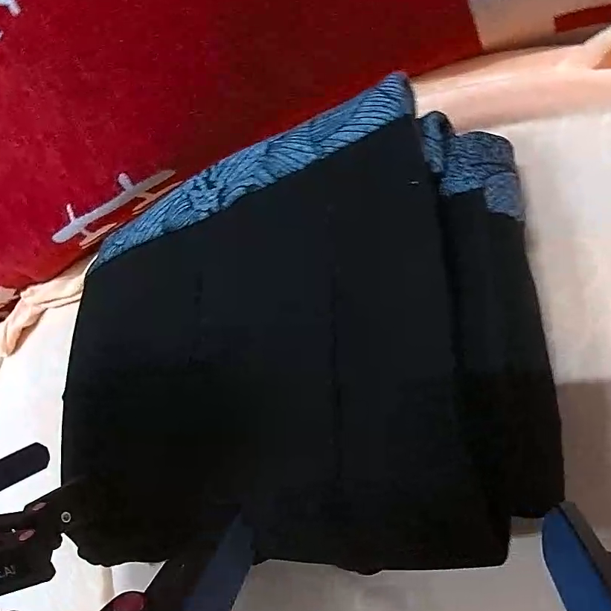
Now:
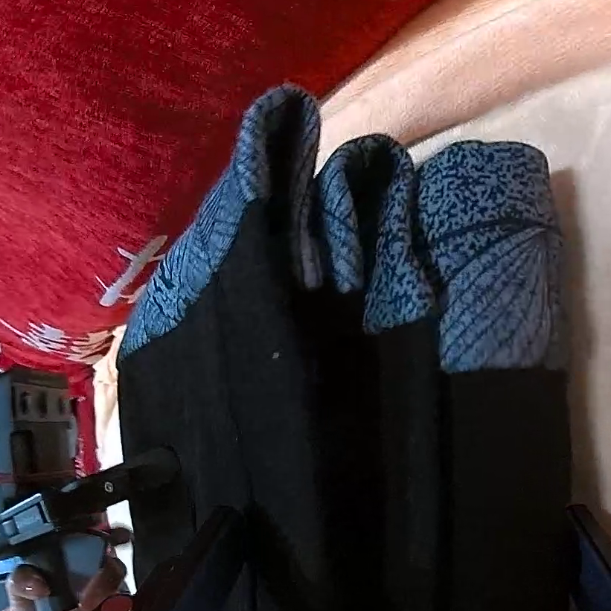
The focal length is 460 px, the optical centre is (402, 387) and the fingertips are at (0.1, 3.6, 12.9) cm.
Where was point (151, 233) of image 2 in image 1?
[167, 164]
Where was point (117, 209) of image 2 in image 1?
[157, 131]
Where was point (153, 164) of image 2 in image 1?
[220, 101]
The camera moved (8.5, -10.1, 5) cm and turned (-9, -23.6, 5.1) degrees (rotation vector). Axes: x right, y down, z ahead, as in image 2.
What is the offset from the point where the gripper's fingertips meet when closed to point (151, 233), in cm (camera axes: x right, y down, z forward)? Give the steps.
Match in image 1: (167, 164)
Lens distortion: too large to triangulate
Depth by eye: about 25.2 cm
Right of the camera: about -16.2 cm
Down from the camera: about -9.9 cm
Offset = (right, down, depth) - fingertips = (-16.2, -9.9, 25.2) - (0.1, 3.6, 12.9) = (-16.3, -13.5, 12.3) cm
Is that point where the fingertips would close? no
